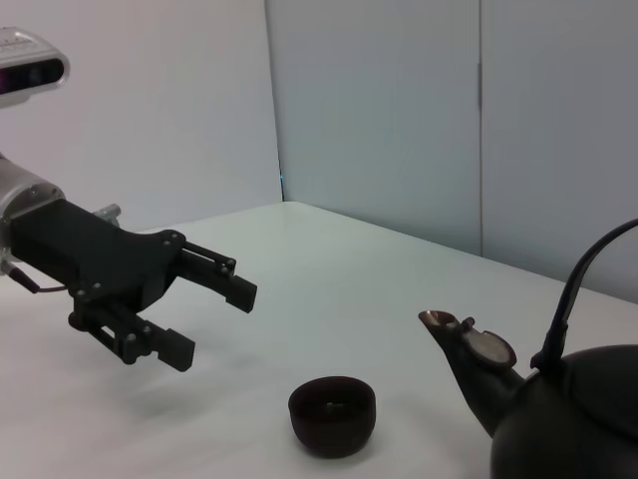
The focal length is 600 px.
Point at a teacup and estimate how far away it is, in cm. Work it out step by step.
Location: (334, 411)
Endpoints: (290, 417), (375, 417)
Size in pixels = 375 − 290 = 85 px
Actual size ≈ 4.9 cm
Depth = focal length × actual size ÷ size in pixels = 600 × 4.9 ÷ 85 = 34.6 cm
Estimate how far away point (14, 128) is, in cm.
72.8
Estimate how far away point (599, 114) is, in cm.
52.7
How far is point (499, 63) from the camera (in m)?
0.595
